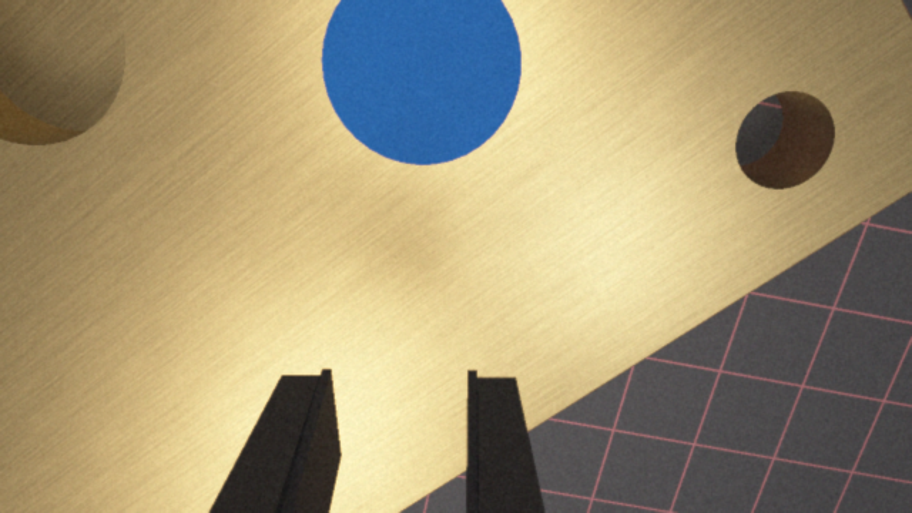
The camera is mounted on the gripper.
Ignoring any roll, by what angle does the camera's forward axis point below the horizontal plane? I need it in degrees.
About 71 degrees.

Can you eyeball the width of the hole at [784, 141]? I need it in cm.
About 1.8 cm.

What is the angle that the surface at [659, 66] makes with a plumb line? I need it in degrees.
About 90 degrees.

